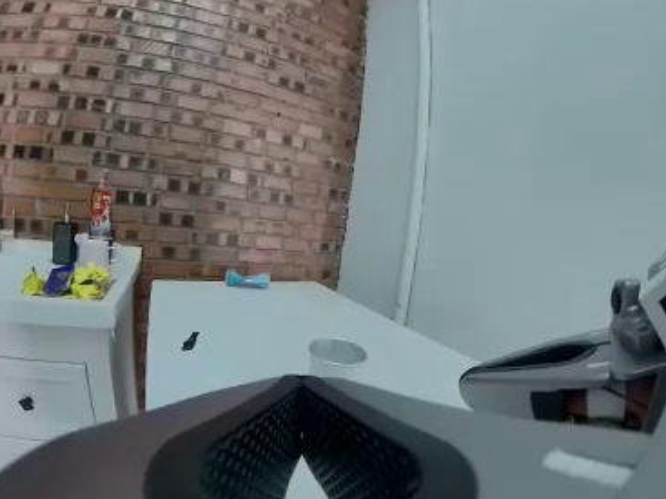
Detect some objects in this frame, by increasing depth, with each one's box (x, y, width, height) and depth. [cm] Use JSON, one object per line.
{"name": "white cup", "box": [309, 338, 58, 41], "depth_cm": 35.6}
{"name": "yellow snack bag", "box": [67, 281, 38, 18], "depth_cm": 46.4}
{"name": "yellow snack bag", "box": [73, 263, 36, 24], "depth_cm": 55.1}
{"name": "white cup", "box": [74, 232, 42, 37], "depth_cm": 67.5}
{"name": "small black object", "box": [51, 205, 27, 60], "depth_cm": 68.3}
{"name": "clear bottle with red label", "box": [89, 174, 25, 75], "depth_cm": 74.0}

